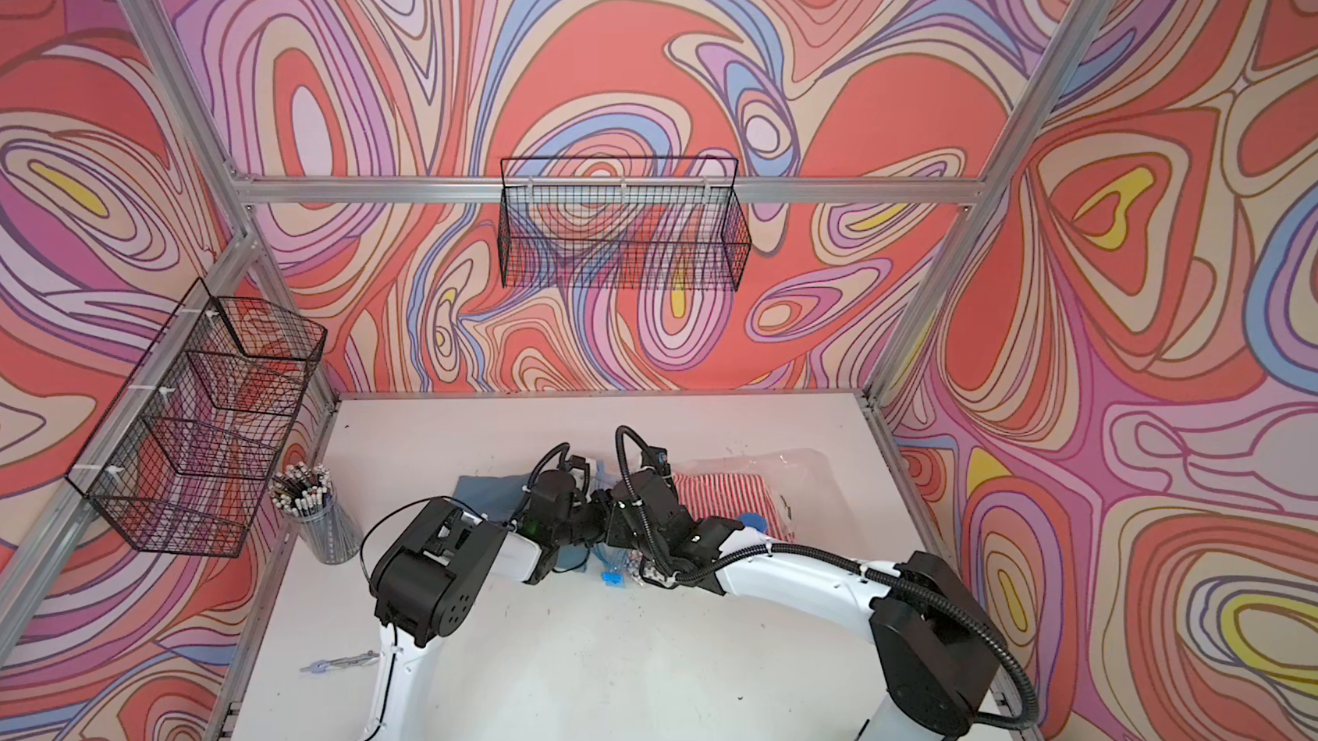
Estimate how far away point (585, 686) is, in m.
0.854
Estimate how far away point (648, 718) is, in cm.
82.1
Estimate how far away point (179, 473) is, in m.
0.754
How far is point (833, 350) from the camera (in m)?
1.190
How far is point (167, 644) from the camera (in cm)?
78.2
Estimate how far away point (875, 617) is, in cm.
46.9
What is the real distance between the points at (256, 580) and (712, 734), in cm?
79.6
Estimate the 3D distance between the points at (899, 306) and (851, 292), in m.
0.109
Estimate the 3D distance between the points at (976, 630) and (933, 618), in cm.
10.4
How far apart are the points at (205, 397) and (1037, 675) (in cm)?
127.4
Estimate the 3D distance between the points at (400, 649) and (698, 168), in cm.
82.5
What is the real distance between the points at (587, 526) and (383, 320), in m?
0.594
